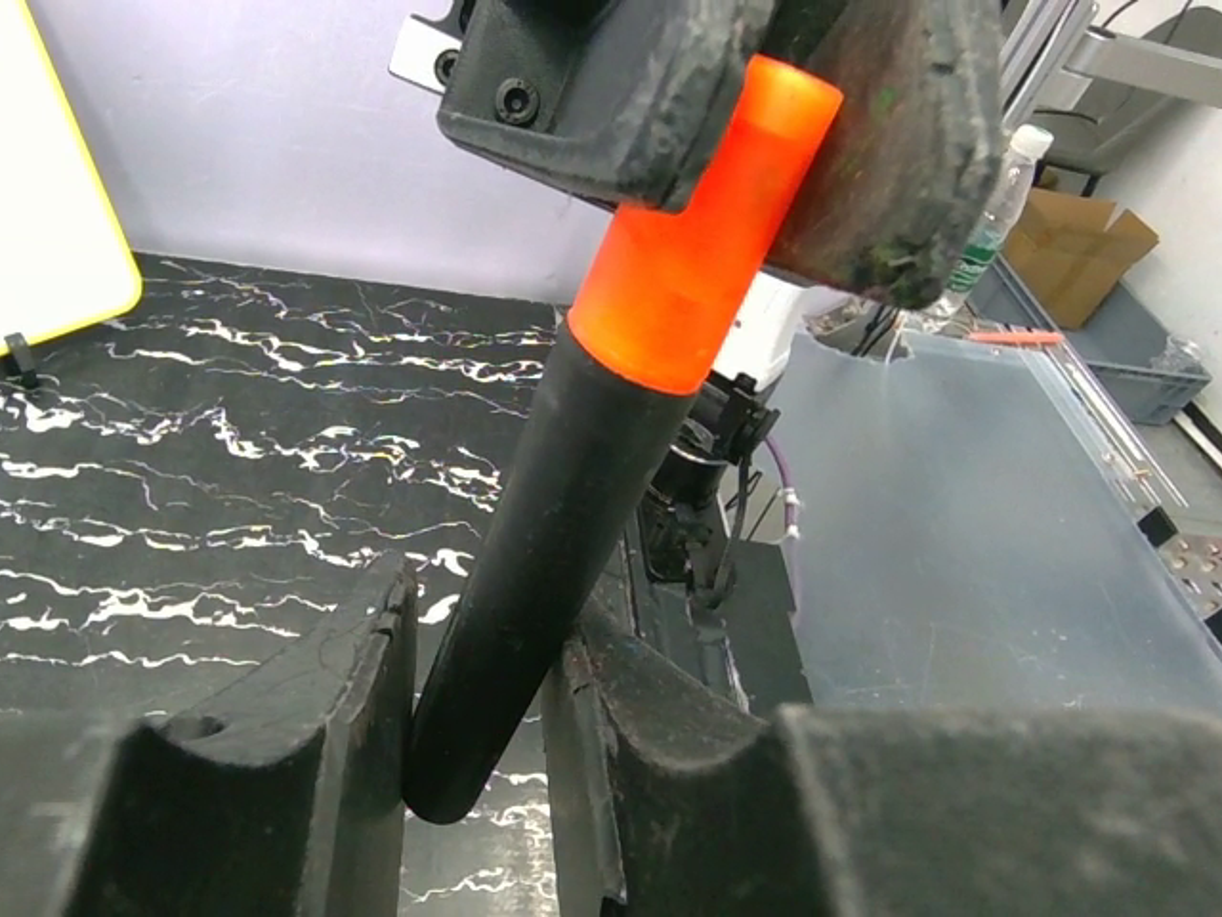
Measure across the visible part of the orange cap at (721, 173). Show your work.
Real size ≈ 3.1 cm
Edges: (622, 374), (777, 61)
Size in pixels = sqrt((777 - 622)^2 + (374 - 61)^2) = 349 px
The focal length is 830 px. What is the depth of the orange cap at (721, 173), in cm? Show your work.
Depth = focal length * real size / size in pixels = 830 * 3.1 / 349 = 7.4 cm
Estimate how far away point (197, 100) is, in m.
0.728
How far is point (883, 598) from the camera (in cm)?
64.9
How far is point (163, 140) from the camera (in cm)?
75.3
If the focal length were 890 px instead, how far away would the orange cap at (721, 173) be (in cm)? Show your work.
Depth = focal length * real size / size in pixels = 890 * 3.1 / 349 = 7.9 cm
